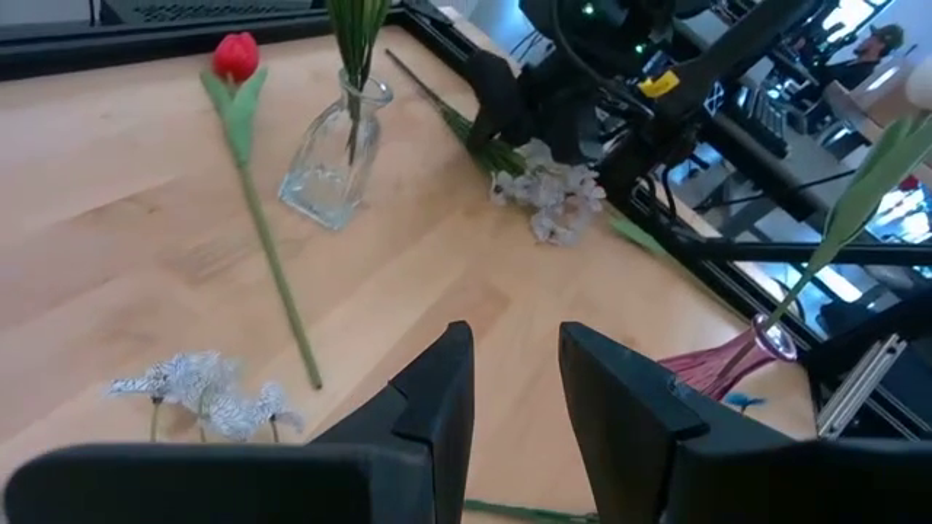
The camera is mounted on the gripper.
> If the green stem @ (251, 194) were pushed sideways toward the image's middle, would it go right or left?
right
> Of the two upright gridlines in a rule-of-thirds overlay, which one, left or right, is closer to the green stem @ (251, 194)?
left
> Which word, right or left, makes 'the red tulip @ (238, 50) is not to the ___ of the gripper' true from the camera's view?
right
